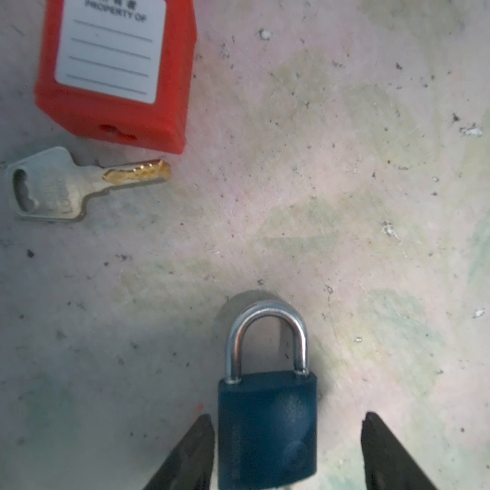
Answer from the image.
Query: How big is the sideways gap from the hand to the blue padlock located at [267, 453], and which way, in inches?
Result: left 0.2
Query: How far must the end effector move forward until its tips are level with the silver shackle, in inches?
Result: 1.1
Query: How far does the TCP still need to travel forward to reach the level of the red padlock located at [112, 89], in inches?
Result: 1.4
Query: Give the along-axis distance from the fingertip plane to the key. Measure in inches.
Result: 1.4
Query: Is the arm lined up on the key, give or take 2 in? Answer yes or no.
Result: No
Query: wrist camera vertical offset from the gripper's centerline to the blue padlock located at [267, 453]
Measure in inches.
Result: down 0.3
Query: how far is the red padlock located at [112, 89] off the gripper centerline, left or right, in inches?
Result: left 2.0
